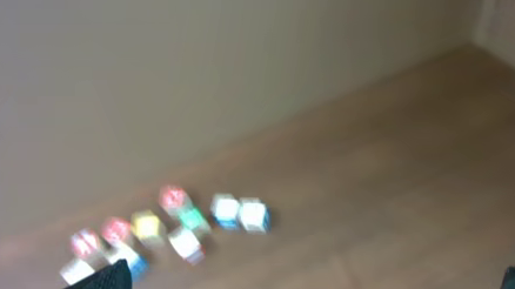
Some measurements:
Teleop here, how wide is the blue-sided cube at (254,212) so I can set the jaws? Report lengths in cm. A rough figure will do.
4
